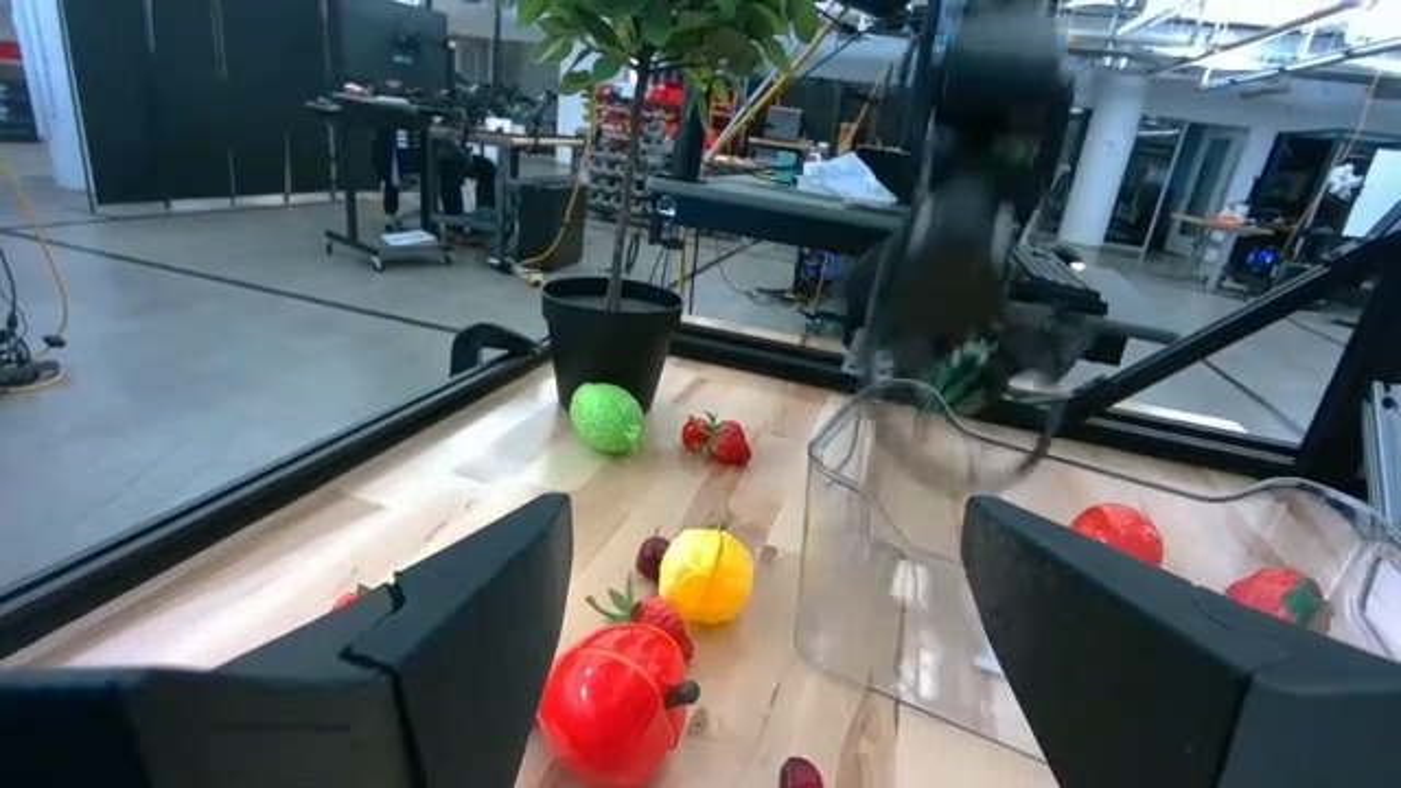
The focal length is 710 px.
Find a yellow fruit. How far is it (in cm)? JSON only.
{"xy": [708, 561], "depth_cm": 36.5}
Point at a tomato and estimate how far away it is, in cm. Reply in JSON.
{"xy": [616, 701], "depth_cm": 25.9}
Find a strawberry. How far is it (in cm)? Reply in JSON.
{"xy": [649, 611], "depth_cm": 32.3}
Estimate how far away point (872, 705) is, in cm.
32.6
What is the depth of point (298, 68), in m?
4.552
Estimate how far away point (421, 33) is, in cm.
438.3
